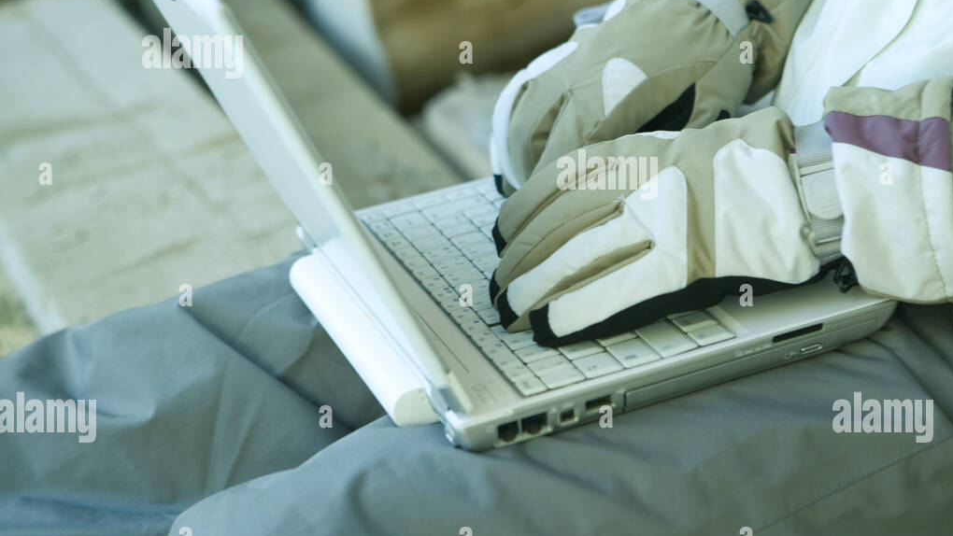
The 3D distance between the laptop keyboard seen at <462, 292> and the beige ski glove seen at <662, 228> comes to 0.137 meters.
